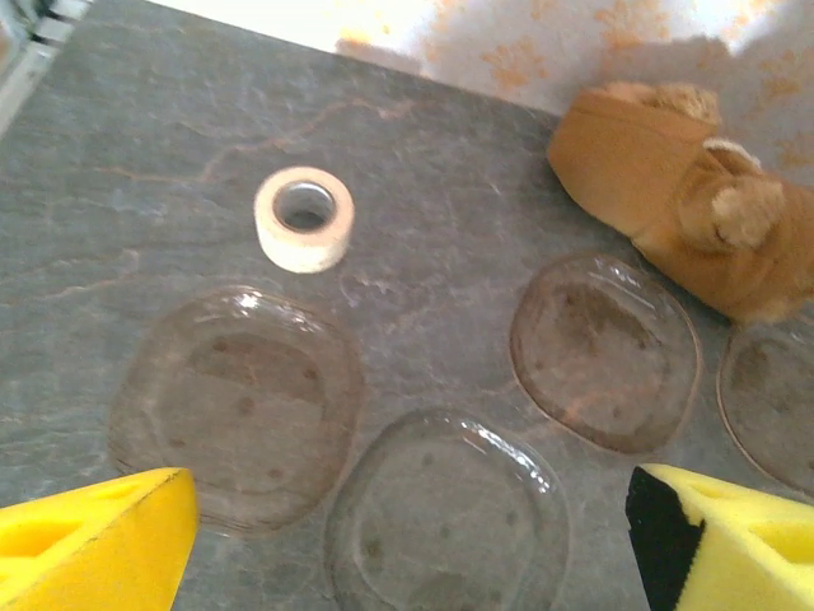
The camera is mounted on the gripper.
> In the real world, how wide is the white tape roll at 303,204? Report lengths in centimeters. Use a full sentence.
The white tape roll at 303,204 has a width of 6.4 cm.
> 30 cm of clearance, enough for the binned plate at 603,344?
Yep
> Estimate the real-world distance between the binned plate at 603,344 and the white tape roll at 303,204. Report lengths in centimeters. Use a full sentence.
A string stretched from the binned plate at 603,344 to the white tape roll at 303,204 would measure 25.1 cm.
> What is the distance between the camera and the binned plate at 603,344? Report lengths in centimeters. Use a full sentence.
The binned plate at 603,344 lies at roughly 38.3 cm from the camera.
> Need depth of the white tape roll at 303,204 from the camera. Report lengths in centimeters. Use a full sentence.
The camera is separated from the white tape roll at 303,204 by 36.9 cm.
